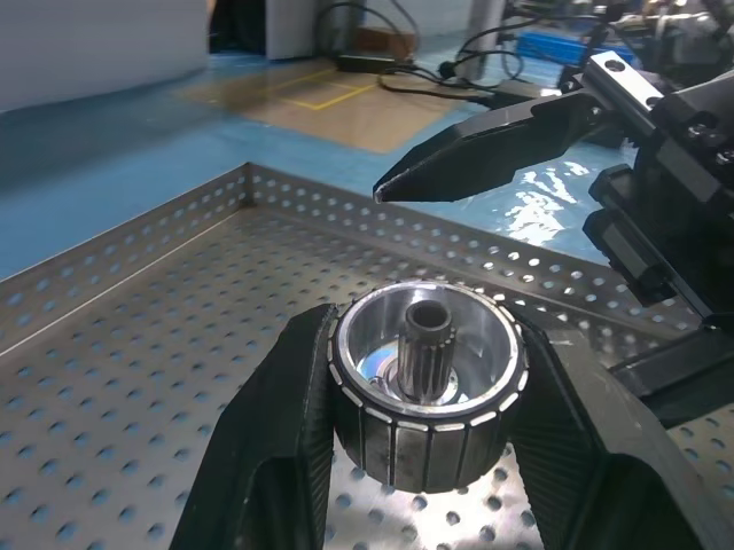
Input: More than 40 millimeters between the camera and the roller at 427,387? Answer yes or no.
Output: yes
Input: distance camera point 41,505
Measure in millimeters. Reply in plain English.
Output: About 175 millimeters.
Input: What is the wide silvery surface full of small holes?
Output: It's a perforated metal tray with raised edges.
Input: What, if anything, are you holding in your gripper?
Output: I'm holding a round, hollow metal part with a splined shaft in its centre.
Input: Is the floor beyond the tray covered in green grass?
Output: No, it's mostly blue.
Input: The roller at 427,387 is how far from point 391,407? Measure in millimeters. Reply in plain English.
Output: Best guess: 12 millimeters.
